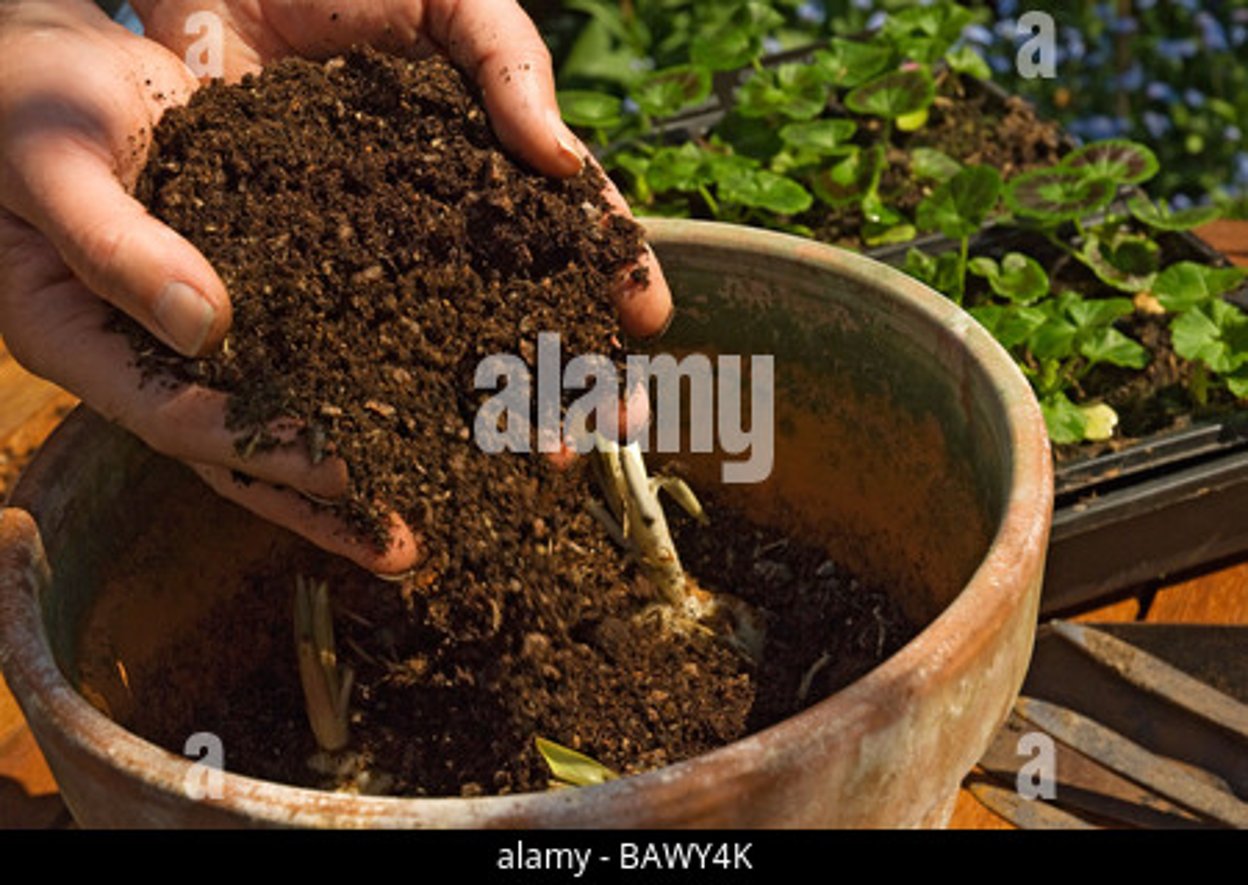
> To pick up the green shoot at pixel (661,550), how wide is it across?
0.9 inches
